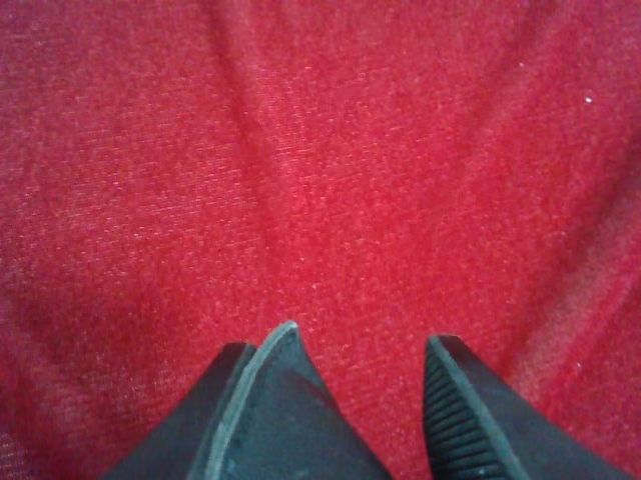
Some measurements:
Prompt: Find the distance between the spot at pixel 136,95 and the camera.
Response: approx. 7.9 inches

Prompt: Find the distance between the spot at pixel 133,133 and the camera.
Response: approx. 7.8 inches

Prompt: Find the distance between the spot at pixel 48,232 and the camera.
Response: approx. 7.3 inches

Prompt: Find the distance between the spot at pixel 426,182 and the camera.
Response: approx. 8.5 inches

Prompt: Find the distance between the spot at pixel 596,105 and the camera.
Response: approx. 9.5 inches

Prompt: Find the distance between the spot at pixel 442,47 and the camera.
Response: approx. 9.0 inches

